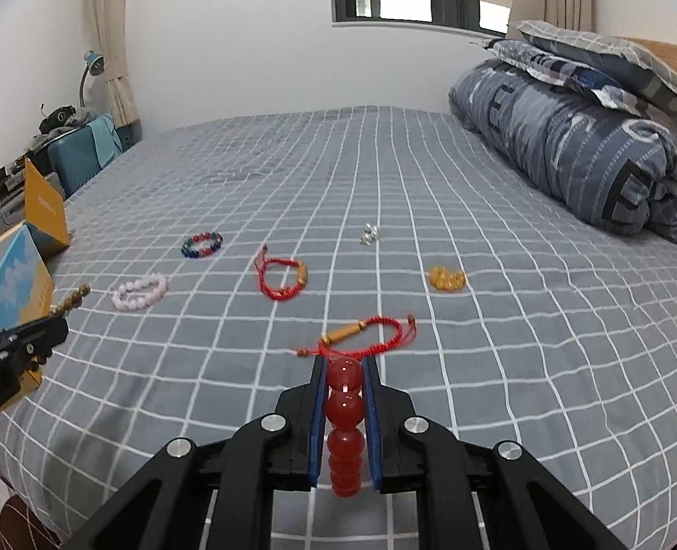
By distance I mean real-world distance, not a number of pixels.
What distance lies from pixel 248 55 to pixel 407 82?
0.652 meters

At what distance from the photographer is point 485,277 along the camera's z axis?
1.024 feet

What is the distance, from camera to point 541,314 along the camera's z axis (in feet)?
0.853

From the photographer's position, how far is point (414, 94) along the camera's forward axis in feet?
3.396

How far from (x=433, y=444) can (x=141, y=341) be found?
294mm

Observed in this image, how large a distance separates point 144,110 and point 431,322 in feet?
5.099

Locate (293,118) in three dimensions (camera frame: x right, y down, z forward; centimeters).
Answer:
(-17.4, -60.5, 105.8)

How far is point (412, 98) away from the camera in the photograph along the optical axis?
3.432ft

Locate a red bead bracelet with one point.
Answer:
[346,425]

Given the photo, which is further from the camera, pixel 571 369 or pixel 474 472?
pixel 571 369

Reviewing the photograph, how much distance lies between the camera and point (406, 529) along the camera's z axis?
0.421 feet

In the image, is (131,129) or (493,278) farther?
(131,129)

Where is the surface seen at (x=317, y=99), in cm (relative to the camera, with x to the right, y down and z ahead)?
(-8.8, -70.7, 108.0)

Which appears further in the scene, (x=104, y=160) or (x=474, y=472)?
(x=104, y=160)

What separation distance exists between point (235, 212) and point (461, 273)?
1.235ft

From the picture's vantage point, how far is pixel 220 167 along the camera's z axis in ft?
2.539

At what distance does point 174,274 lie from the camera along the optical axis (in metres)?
0.346

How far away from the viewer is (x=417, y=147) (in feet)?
2.666
